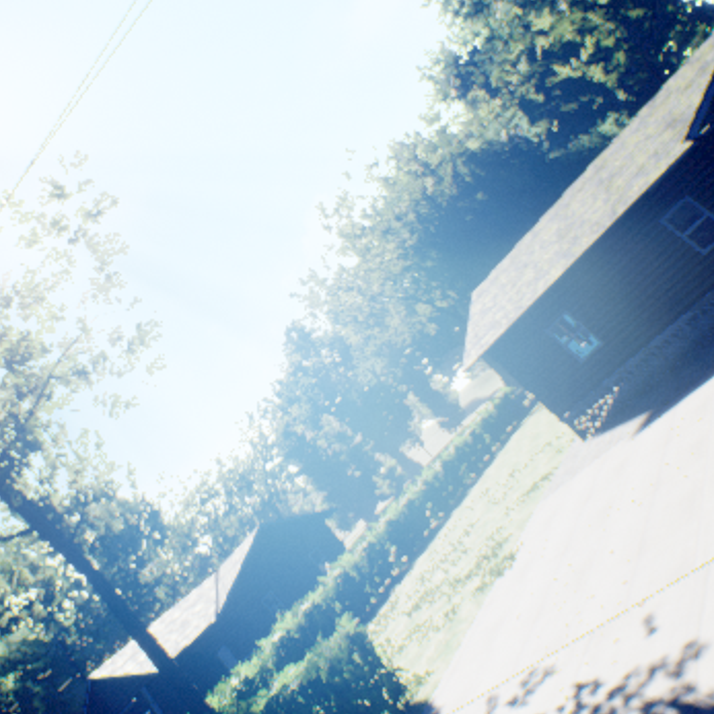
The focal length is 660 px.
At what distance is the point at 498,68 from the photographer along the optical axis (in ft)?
187

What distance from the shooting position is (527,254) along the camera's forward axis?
26.7 metres

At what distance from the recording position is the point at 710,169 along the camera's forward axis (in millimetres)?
20731

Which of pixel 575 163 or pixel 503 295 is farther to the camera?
pixel 575 163

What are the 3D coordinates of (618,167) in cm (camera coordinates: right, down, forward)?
(871, -662, 2367)

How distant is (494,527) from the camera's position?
80.7ft

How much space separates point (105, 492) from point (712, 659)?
22.6m

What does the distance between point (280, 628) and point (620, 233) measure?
20.1 metres

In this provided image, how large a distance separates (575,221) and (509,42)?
132ft

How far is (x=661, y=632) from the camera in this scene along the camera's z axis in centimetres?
945

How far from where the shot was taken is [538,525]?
1979 centimetres

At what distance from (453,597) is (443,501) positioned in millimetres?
20347

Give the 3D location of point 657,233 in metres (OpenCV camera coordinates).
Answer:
(9.07, -3.98, 21.84)

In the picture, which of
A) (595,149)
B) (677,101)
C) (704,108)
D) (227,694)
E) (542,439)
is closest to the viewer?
(704,108)

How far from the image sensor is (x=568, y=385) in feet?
80.3

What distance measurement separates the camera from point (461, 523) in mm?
31614

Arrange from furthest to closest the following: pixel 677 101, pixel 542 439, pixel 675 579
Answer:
pixel 542 439
pixel 677 101
pixel 675 579

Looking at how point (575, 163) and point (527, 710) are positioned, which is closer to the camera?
point (527, 710)

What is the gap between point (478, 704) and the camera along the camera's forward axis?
40.4 ft

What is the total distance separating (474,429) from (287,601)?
17.8 m

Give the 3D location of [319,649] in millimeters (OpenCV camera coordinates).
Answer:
(-950, 6240, 15025)

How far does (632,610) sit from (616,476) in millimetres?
7320

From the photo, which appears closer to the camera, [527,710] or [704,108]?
[527,710]
